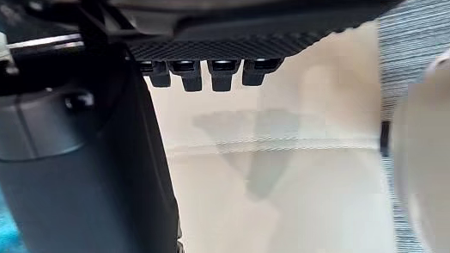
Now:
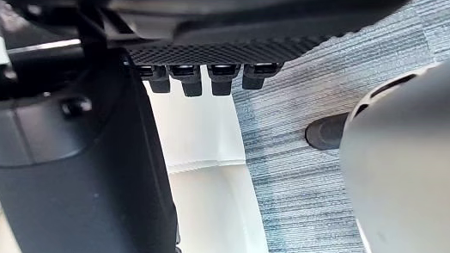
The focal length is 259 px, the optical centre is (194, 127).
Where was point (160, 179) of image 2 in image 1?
on the gripper
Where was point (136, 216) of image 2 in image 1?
on the gripper
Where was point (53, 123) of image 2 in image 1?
on the gripper
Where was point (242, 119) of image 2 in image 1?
hidden
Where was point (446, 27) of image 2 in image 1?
out of view
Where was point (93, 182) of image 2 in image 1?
on the gripper
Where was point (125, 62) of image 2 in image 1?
on the gripper
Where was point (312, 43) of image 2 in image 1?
on the gripper
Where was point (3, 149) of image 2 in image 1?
on the gripper
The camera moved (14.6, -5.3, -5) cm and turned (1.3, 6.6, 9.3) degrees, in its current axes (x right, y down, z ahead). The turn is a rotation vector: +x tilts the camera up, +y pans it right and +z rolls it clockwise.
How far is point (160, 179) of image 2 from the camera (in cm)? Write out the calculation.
Same point in image 1: it moves with the camera, so can't triangulate
Estimated depth ≈ 6.9 cm
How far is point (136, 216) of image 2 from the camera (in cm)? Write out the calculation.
Same point in image 1: it moves with the camera, so can't triangulate
Estimated depth ≈ 5.6 cm
